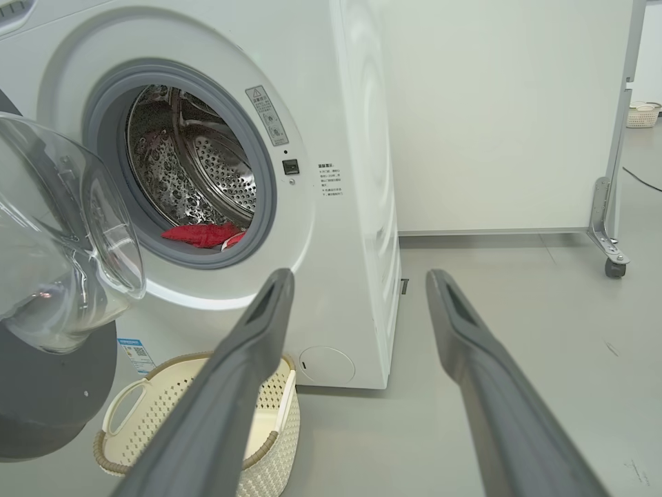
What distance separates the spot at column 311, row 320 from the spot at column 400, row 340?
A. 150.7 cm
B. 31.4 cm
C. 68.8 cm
B
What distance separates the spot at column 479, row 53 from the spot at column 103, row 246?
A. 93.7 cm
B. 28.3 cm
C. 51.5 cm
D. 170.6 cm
A
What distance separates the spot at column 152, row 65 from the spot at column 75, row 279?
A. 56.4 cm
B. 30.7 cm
B
